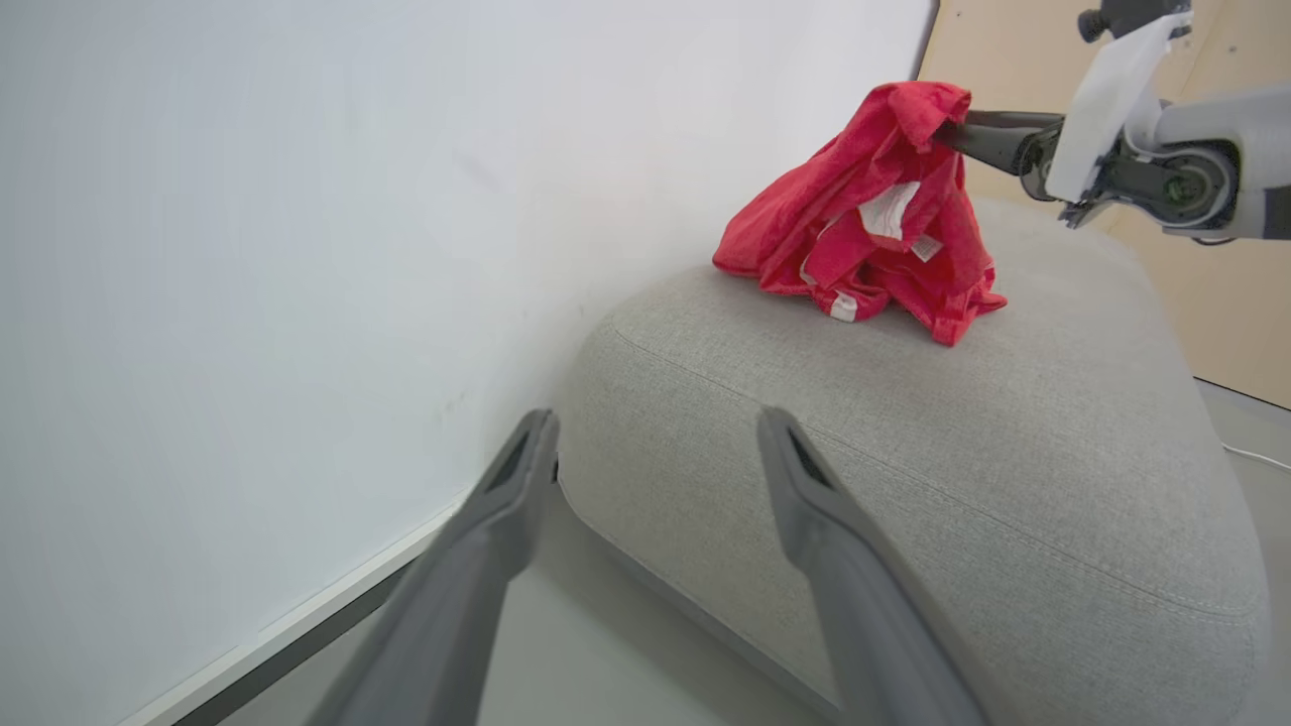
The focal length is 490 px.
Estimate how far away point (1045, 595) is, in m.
0.295
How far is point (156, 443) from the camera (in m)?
0.327
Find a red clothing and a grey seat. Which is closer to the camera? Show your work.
Red clothing: at (853, 235), depth ≈ 40.7 cm
Grey seat: at (1020, 445), depth ≈ 33.7 cm
Comparison: 33.7 < 40.7
Answer: grey seat
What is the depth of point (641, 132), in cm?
60.1
